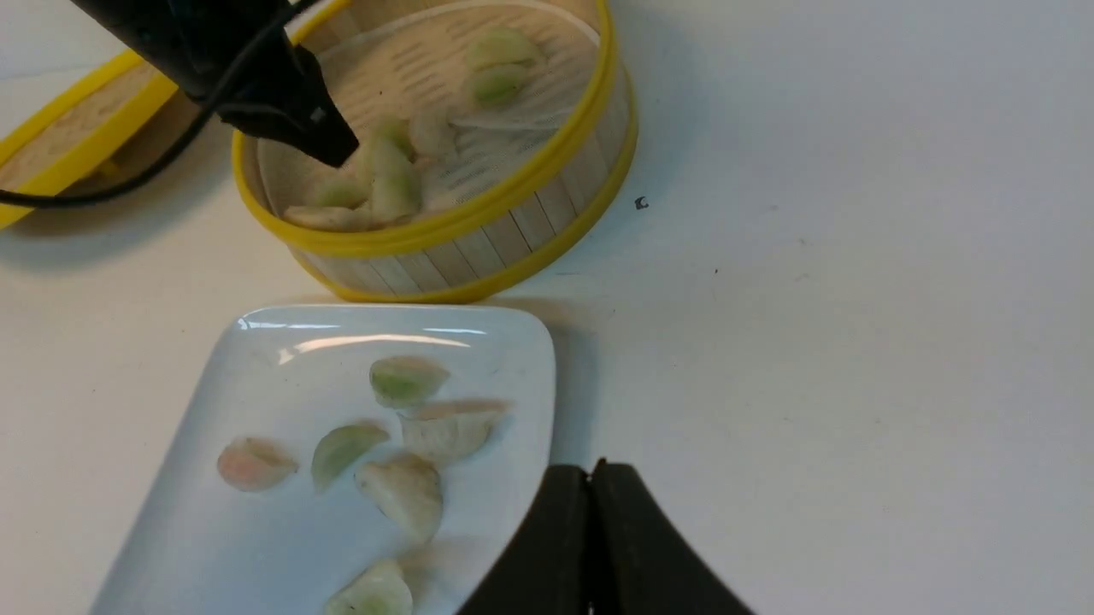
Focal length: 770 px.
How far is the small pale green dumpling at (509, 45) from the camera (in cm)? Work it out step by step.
Physical size ≈ 4.6 cm
Edges: (467, 51), (533, 42)
Apparent size = √((533 - 467)² + (51 - 42)²) = 67 px
Distance = focal length · physical size / apparent size = 770 · 4.6 / 67 = 52.9 cm
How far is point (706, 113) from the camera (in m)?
0.491
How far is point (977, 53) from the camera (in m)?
0.454
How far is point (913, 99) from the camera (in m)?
0.450
